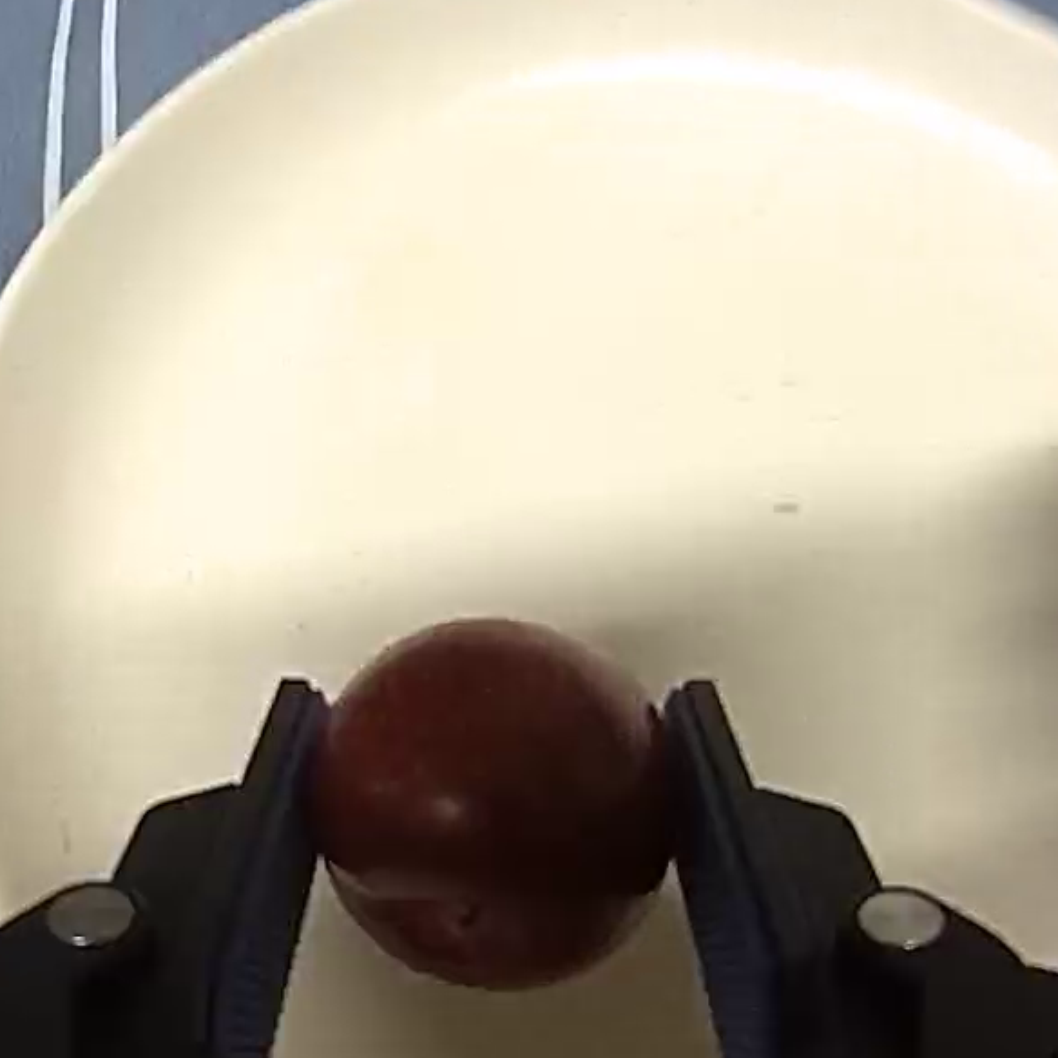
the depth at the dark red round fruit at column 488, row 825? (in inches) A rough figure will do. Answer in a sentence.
The dark red round fruit at column 488, row 825 lies at roughly 4 in from the camera.
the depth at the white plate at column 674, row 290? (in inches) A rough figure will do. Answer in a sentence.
The white plate at column 674, row 290 lies at roughly 8 in from the camera.
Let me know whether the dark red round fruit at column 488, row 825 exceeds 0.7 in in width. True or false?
True
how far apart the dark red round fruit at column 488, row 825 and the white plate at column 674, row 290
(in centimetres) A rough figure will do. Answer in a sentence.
Going straight from the dark red round fruit at column 488, row 825 to the white plate at column 674, row 290 covers 13 cm.
